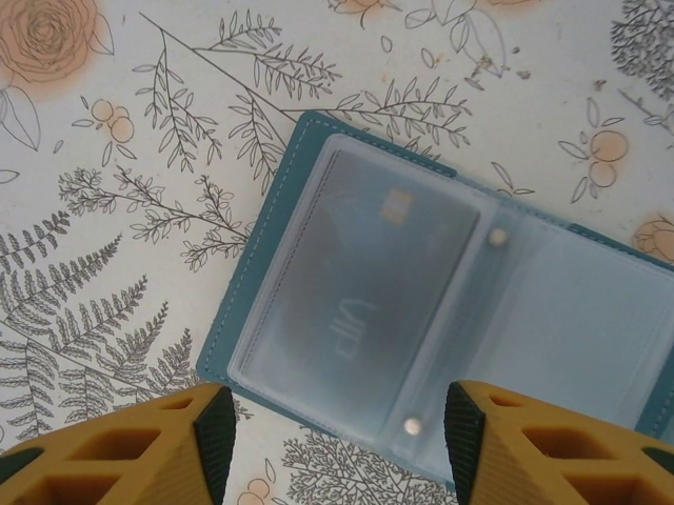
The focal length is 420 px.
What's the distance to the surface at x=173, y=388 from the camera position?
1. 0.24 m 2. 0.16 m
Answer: 2.
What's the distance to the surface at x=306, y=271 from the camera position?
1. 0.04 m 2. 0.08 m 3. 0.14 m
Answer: 3.
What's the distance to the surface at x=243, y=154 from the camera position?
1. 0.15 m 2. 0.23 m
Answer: 1.
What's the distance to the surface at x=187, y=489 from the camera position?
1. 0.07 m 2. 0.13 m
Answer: 1.
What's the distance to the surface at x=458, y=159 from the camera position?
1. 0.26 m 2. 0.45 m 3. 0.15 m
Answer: 3.
